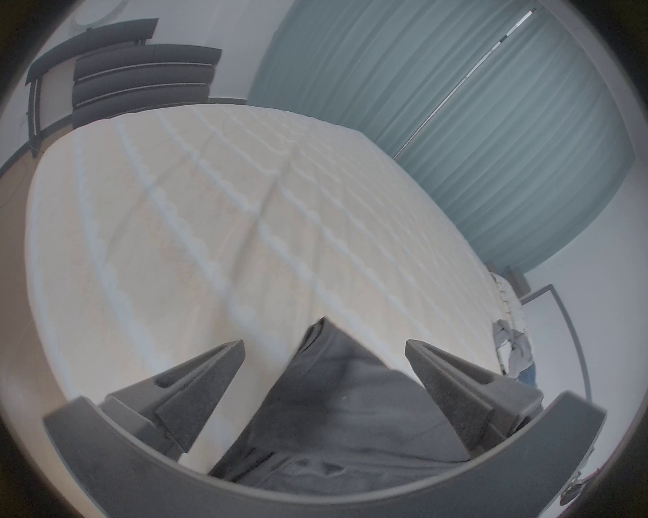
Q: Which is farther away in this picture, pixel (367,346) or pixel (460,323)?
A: pixel (460,323)
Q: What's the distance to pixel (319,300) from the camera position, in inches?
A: 7.0
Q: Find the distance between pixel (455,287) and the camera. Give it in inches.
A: 16.0
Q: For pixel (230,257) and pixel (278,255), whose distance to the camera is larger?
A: pixel (278,255)
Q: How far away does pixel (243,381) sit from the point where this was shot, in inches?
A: 4.2
